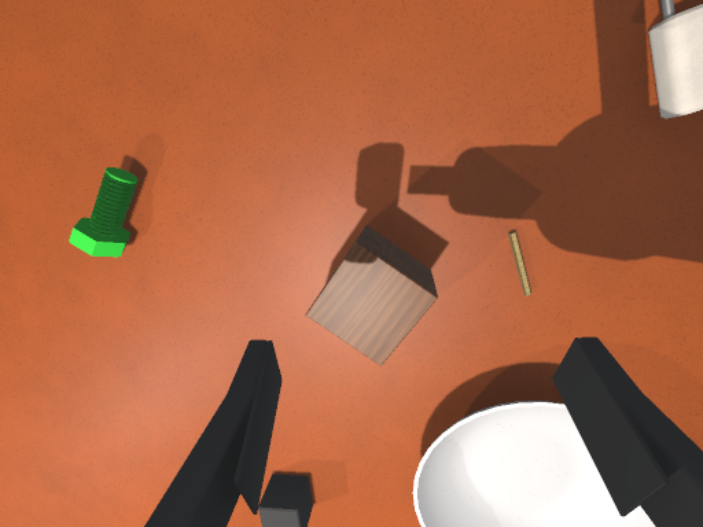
In this image, the depth of the block at (x=375, y=297) is roughly 19.2 cm.
Comparing the plug at (x=678, y=61) and the bowl at (x=515, y=474), the smaller distance from the camera belongs to the plug.
The direct distance between the bowl at (x=515, y=474) and pixel (x=22, y=22) works out to 47.4 cm.
Pixel (x=117, y=380) is at a depth of 30.6 cm.
